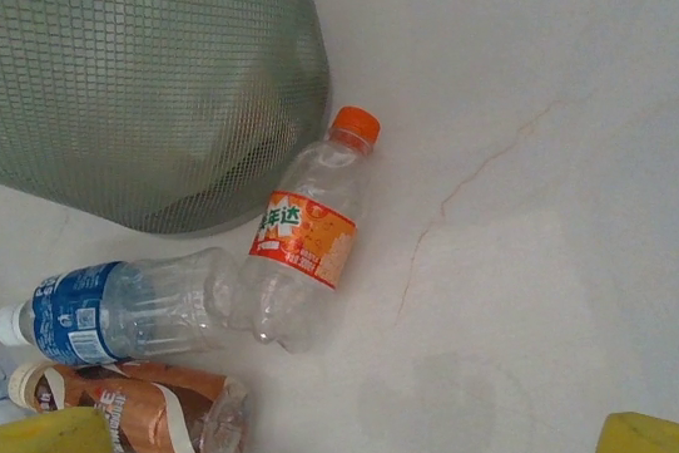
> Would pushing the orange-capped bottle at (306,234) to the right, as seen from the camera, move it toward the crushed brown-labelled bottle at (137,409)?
no
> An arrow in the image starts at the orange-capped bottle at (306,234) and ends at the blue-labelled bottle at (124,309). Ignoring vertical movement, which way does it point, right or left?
left
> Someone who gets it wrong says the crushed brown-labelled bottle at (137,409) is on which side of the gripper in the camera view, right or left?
right
